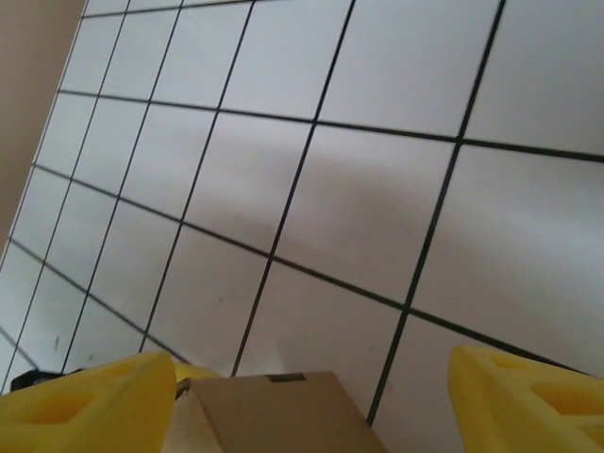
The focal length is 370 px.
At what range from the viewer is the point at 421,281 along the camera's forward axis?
209mm

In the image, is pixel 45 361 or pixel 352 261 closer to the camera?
pixel 352 261

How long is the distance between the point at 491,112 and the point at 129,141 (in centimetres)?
32.9

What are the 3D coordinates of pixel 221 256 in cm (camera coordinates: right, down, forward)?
(-6.2, 2.0, 28.8)

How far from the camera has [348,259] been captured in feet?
0.77

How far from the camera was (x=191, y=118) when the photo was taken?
0.33 meters

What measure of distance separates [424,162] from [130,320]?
0.28 meters

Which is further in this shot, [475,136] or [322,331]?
[322,331]

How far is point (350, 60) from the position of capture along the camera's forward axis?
0.26 metres

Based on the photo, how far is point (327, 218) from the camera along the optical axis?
24.6 centimetres

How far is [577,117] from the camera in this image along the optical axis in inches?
7.24

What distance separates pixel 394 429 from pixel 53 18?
0.64m

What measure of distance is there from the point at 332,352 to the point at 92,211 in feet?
0.99

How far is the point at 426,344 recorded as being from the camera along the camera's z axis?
202 millimetres

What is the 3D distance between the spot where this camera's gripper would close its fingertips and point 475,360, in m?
0.04

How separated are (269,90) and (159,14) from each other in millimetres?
195

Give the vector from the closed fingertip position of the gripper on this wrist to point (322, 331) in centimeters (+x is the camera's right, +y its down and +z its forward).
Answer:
(1.1, 2.9, 14.2)

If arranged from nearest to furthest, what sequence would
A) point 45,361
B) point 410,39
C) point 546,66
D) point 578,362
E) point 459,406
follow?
point 459,406 < point 578,362 < point 546,66 < point 410,39 < point 45,361

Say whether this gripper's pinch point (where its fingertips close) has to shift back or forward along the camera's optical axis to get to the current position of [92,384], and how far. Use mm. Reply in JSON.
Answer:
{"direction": "back", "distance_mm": 20}

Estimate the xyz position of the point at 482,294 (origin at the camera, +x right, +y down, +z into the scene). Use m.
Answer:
(0.094, 0.033, 0.192)

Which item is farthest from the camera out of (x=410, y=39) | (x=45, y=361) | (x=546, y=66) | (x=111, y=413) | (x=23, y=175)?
(x=23, y=175)

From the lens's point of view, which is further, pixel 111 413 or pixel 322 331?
pixel 322 331

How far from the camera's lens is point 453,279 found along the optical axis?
0.20 m

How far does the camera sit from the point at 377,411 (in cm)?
20.9

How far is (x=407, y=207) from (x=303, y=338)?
105 millimetres

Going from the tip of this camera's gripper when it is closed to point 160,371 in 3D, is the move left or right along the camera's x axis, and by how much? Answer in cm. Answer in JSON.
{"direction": "left", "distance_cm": 3.5}

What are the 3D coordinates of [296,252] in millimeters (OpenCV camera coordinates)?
(-3, 15, 254)
